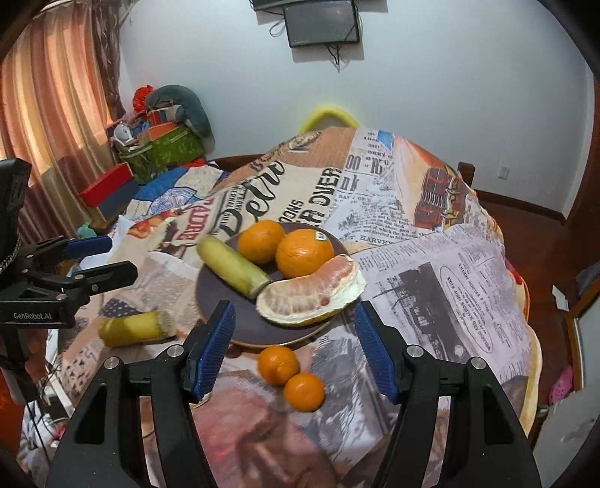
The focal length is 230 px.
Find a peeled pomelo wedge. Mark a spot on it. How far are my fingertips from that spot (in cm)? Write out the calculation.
Where the fingertips would meet: at (295, 313), depth ≈ 12.9 cm
Peeled pomelo wedge: at (303, 300), depth ≈ 22.4 cm
Ahead = object depth − fingertip depth = 22.4 − 12.9 = 9.5 cm
Right of the fingertips ≈ 0.9 cm
Down from the fingertips ≈ 1.4 cm
Distance = √(ahead² + right² + down²) = √(9.5² + 0.9² + 1.4²) = 9.6 cm
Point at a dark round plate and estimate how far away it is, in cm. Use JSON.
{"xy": [253, 331], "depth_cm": 23.0}
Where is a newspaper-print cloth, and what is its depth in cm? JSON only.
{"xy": [255, 441], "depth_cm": 14.5}
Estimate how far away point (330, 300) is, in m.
0.21
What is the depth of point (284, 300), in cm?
23.4
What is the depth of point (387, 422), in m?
0.15
